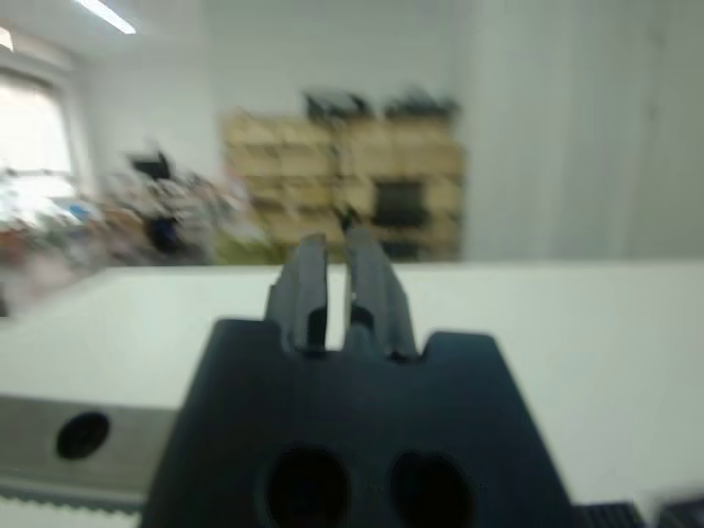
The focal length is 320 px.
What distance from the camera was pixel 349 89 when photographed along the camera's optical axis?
272.9cm

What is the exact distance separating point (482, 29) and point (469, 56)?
20.3 centimetres

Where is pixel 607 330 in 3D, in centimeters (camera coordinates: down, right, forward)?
(7.8, 33.2, 39.2)

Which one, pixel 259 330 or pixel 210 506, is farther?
pixel 259 330

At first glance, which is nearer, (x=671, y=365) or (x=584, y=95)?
(x=671, y=365)

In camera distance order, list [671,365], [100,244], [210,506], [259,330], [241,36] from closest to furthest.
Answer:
[210,506], [259,330], [671,365], [241,36], [100,244]

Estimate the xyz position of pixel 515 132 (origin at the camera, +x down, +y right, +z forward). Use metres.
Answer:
(-0.845, 1.133, 2.041)

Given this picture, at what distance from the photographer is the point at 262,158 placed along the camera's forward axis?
277.7cm

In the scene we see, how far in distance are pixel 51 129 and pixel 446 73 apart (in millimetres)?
4452

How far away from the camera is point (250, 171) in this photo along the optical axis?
2816mm

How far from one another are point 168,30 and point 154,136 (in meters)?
1.18

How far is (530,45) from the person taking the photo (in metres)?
1.86

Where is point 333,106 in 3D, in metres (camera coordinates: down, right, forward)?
(-1.260, -0.015, 2.548)

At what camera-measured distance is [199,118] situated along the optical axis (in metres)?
3.87

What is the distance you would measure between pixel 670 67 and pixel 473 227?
51.37 inches

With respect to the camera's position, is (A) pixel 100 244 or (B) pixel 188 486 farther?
(A) pixel 100 244

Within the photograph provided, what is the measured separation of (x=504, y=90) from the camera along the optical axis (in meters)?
2.00

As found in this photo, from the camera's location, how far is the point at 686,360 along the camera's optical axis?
323 millimetres

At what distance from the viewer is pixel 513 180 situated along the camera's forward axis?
2.11 m

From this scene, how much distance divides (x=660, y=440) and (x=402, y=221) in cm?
217.9

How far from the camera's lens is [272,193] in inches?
112.84

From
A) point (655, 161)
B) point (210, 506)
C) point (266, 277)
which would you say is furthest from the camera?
point (655, 161)

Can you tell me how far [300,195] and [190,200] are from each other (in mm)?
1074
